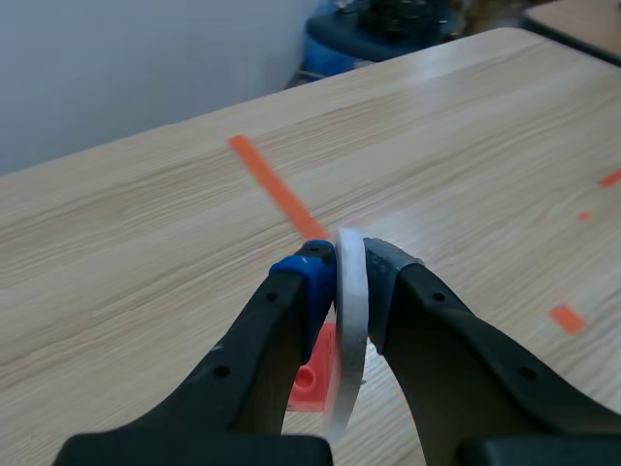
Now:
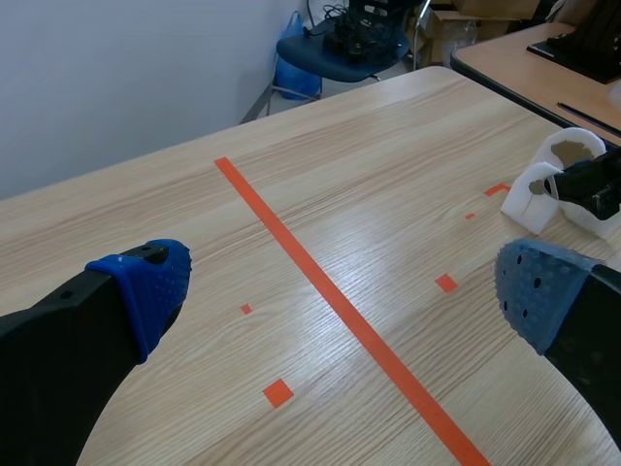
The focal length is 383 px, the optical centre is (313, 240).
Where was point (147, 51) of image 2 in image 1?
[162, 28]
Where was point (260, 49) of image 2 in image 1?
[288, 31]
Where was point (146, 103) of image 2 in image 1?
[160, 86]
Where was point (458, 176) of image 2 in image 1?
[557, 160]
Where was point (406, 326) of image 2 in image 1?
hidden
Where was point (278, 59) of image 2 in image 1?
[308, 42]
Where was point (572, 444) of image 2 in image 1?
out of view
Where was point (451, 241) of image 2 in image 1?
[563, 253]
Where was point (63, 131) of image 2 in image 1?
[64, 116]
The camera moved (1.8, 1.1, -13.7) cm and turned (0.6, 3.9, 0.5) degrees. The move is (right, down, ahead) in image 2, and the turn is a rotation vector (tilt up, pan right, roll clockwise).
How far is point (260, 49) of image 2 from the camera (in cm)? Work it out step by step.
Match in image 1: (288, 31)
Lens distortion: small
Corrected for the turn = (288, 31) rotated by (-0.6, -3.9, -0.5) degrees = (260, 35)
Parallax in y = 35 − 49 = -14 px
Pixels from centre = 35 − 240 = -205 px
Depth = (focal length × move down − pixels from centre × move ahead) ÷ parallax = (383 × 1.1 − (-205) × (-13.7)) ÷ (-14) = (421.3 − 2808.5) ÷ (-14) = -2387.2 ÷ (-14) = 170.5 cm
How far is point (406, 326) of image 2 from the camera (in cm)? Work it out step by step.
Match in image 1: hidden, so can't triangulate
Depth ≈ 38.3 cm
